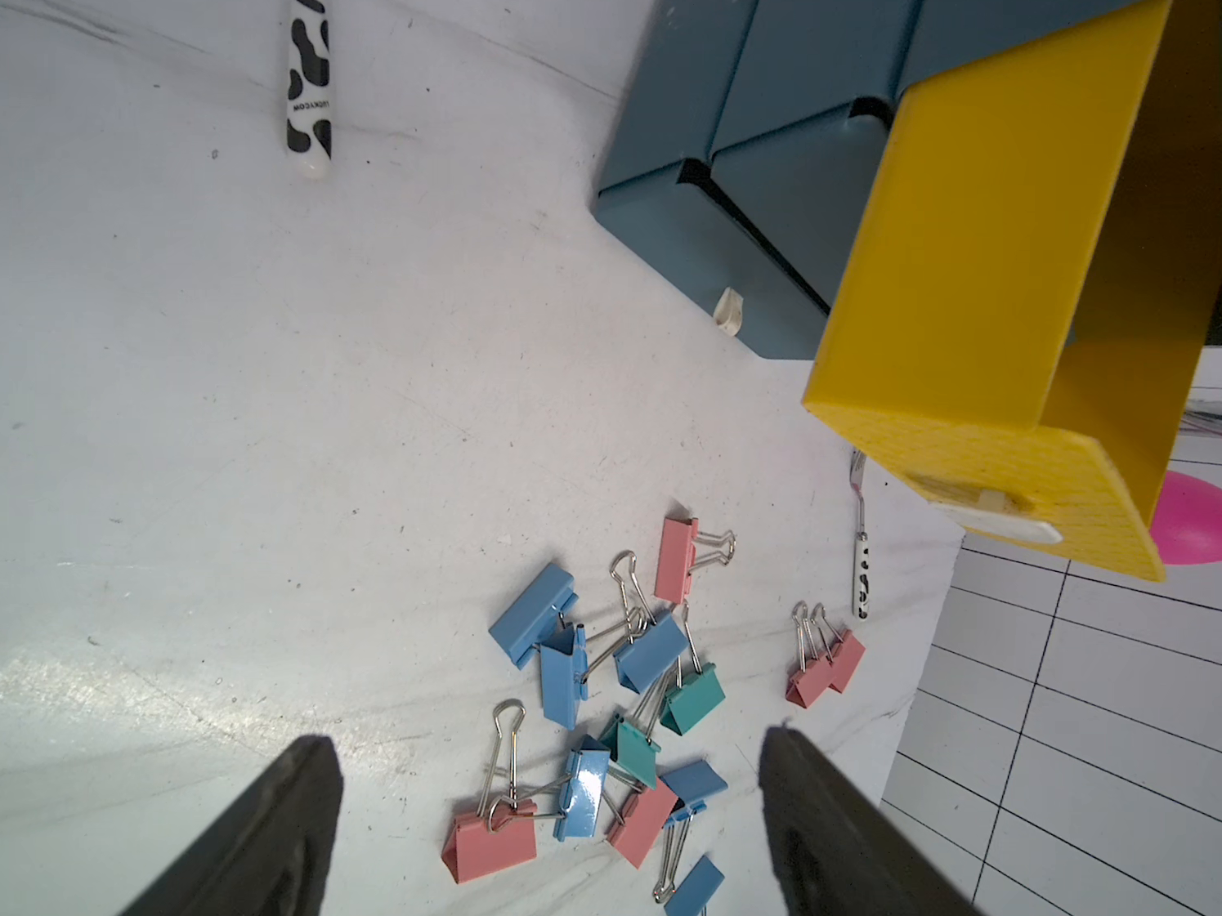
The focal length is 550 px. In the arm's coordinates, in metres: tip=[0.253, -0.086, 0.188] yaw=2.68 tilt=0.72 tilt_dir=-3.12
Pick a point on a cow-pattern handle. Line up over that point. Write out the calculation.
Cow-pattern handle: at (307, 60)
Going straight down, the gripper lands at: (281, 517)
Error right in the picture: about 0.018 m
Error up in the picture: about 0.164 m
Picture right, in the arm's axes = (cos(yaw), sin(yaw)) = (cos(2.68), sin(2.68)) = (-0.895, 0.445)
Picture up, in the arm's axes = (-sin(yaw), cos(yaw)) = (-0.445, -0.895)
Move = error right * picture right + error up * picture up = 0.018 * (-0.895, 0.445) + 0.164 * (-0.445, -0.895) = (-0.089, -0.139) m
Target = tip + move = (0.253, -0.086) + (-0.089, -0.139) = (0.164, -0.225) m
Length of the move = sqrt((-0.089)^2 + (-0.139)^2) = 0.165 m
Lined up before the move (within 0.02 m)? 0.165 >= 0.02, so no
